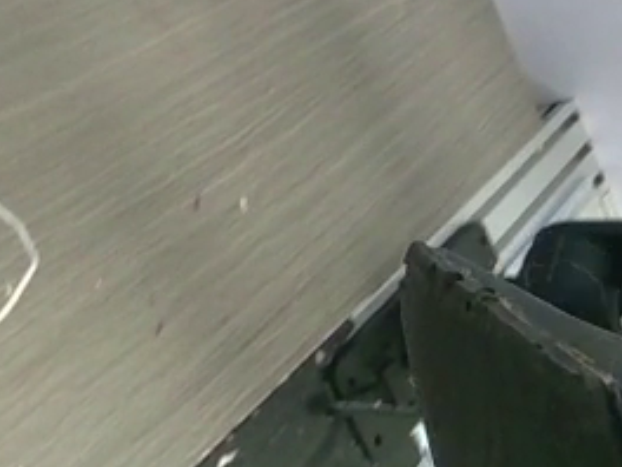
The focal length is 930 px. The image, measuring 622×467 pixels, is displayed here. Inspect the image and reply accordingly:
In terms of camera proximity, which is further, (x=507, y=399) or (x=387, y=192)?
(x=387, y=192)

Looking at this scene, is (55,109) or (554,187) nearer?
(55,109)

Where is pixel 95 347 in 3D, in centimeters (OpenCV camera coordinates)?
(-10.2, 5.4, 43.4)

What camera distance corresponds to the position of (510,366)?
0.112 m

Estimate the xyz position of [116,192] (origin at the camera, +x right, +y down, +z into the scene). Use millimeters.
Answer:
(-97, -20, 454)

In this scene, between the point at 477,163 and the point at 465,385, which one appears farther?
the point at 477,163

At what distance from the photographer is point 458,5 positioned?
0.726 meters

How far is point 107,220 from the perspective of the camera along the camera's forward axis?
0.448 metres

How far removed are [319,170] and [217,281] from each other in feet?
0.374

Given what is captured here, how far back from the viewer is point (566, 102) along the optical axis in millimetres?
838

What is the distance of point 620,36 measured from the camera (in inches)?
30.90

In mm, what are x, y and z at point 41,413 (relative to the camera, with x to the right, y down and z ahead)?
(-120, 81, 408)

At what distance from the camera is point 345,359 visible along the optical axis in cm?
55.7

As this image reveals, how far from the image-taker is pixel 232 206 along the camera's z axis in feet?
1.687

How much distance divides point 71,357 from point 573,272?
0.271m

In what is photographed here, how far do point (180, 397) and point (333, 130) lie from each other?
206 millimetres

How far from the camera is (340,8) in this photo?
2.007 ft

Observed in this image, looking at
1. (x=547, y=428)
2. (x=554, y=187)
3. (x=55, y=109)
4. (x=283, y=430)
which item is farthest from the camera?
(x=554, y=187)

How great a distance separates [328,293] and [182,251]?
11.5 centimetres

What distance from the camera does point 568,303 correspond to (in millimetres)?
516

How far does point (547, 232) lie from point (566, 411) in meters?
0.468

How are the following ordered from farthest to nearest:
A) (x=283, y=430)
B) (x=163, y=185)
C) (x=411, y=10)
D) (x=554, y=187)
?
1. (x=554, y=187)
2. (x=411, y=10)
3. (x=283, y=430)
4. (x=163, y=185)

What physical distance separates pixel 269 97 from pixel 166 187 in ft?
0.335
